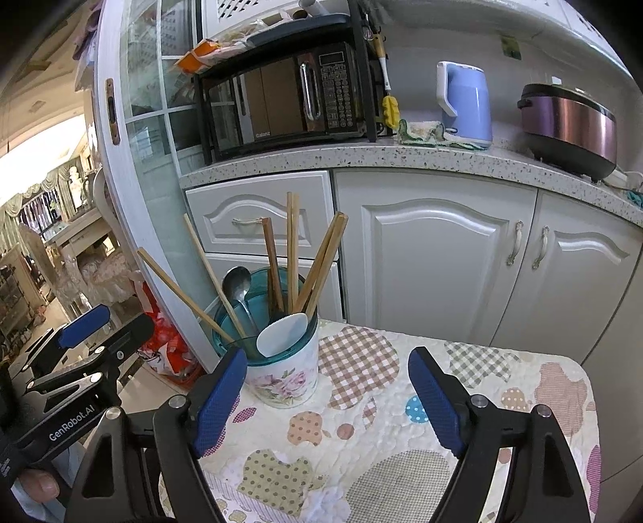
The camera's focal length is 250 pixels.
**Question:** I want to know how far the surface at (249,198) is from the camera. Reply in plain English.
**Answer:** From where the picture was taken, the surface at (249,198) is about 56.8 centimetres away.

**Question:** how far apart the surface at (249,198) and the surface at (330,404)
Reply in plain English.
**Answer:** Straight-line distance, the surface at (249,198) to the surface at (330,404): 50.0 centimetres.

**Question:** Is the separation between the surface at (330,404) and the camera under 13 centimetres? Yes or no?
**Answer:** no

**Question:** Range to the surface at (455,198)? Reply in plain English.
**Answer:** Looking through the camera, the surface at (455,198) is about 42.0 centimetres away.

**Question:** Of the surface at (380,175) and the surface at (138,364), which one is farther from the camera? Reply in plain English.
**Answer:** As for the surface at (138,364) and the surface at (380,175), the farther away is the surface at (138,364).

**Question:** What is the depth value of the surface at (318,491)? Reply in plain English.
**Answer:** In this image, the depth of the surface at (318,491) is roughly 19.6 centimetres.

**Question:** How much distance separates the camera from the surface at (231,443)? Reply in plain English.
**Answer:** The z-distance from the camera to the surface at (231,443) is 24.9 centimetres.

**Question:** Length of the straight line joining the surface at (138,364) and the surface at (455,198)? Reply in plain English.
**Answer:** The distance separating the surface at (138,364) and the surface at (455,198) is roughly 152.7 centimetres.

